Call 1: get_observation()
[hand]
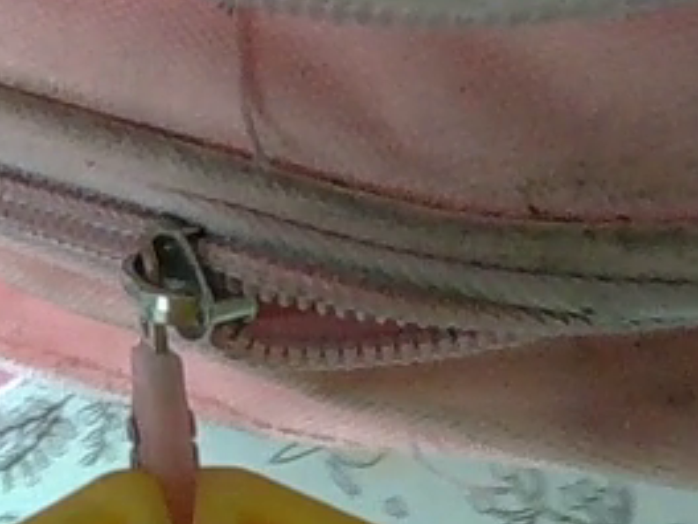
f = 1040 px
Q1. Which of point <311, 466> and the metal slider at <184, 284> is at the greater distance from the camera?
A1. point <311, 466>

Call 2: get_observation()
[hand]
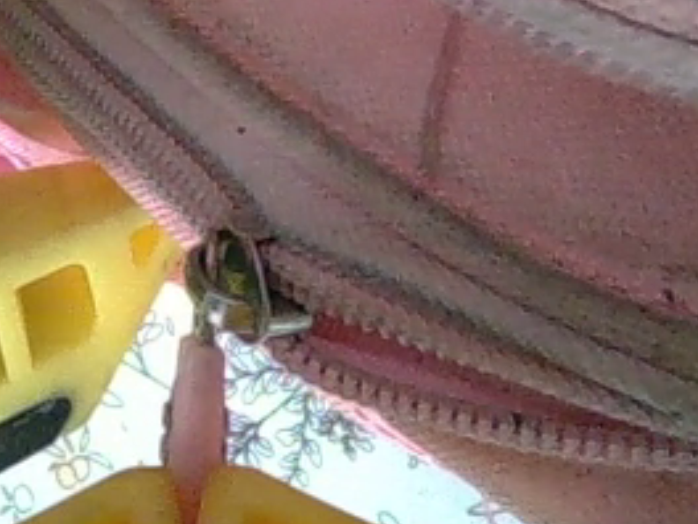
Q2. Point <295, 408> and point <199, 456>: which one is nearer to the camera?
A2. point <199, 456>

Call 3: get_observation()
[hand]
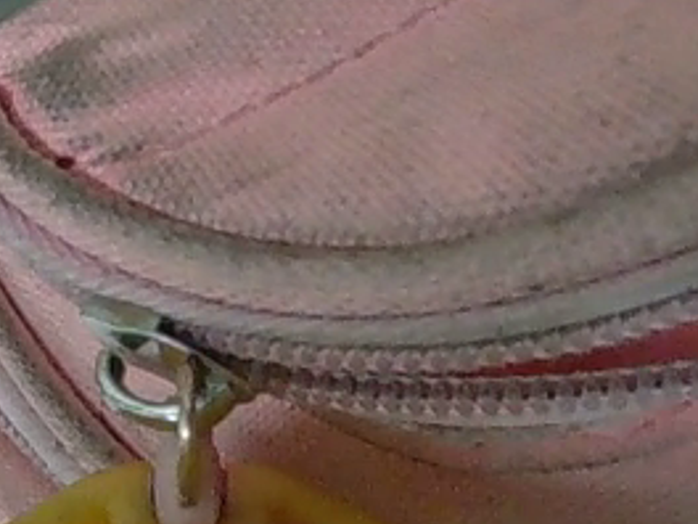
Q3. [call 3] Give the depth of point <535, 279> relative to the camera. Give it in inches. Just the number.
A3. 3.1

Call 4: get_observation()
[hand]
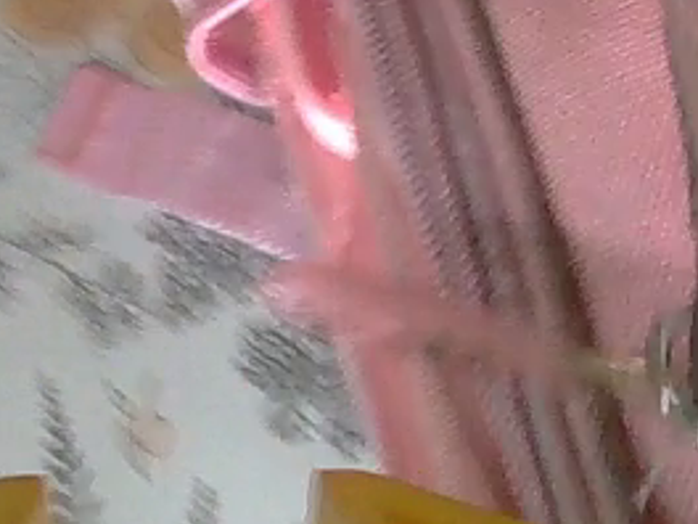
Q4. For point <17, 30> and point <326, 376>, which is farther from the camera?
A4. point <17, 30>

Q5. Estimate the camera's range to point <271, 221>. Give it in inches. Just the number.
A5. 8.2

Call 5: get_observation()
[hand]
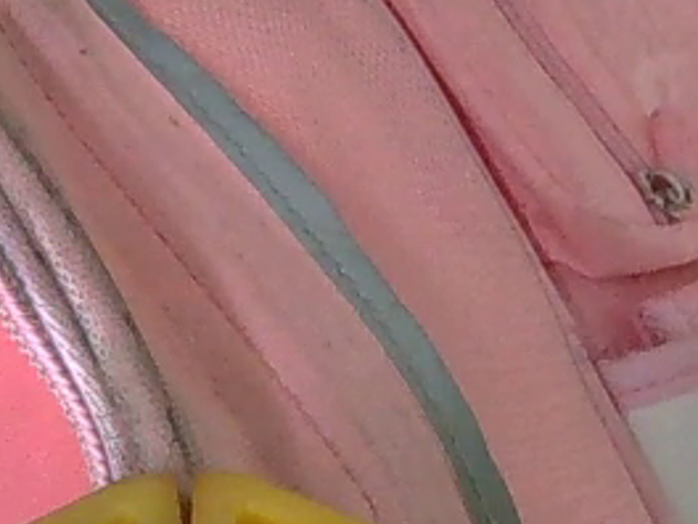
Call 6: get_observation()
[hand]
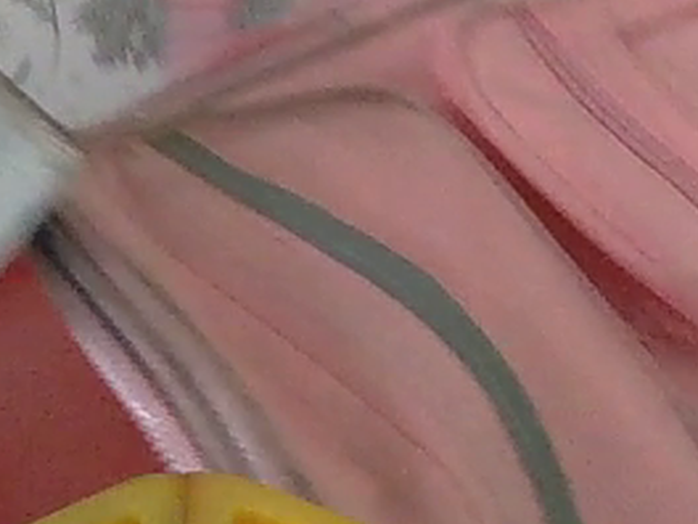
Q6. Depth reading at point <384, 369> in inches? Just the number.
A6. 9.7

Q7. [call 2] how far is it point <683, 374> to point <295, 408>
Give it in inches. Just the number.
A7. 4.4

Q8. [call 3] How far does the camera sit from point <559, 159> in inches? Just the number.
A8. 3.2

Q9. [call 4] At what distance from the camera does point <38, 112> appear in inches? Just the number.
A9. 9.2

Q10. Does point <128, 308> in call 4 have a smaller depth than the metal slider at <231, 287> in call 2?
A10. nope

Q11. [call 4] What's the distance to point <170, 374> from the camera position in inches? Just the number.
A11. 8.1

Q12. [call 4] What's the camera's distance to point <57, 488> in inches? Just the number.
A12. 8.0

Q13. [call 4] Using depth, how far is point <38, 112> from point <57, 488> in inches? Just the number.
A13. 3.4

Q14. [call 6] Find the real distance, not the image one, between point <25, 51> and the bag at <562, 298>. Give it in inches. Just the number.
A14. 9.3

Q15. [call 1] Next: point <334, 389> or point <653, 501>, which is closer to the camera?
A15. point <334, 389>

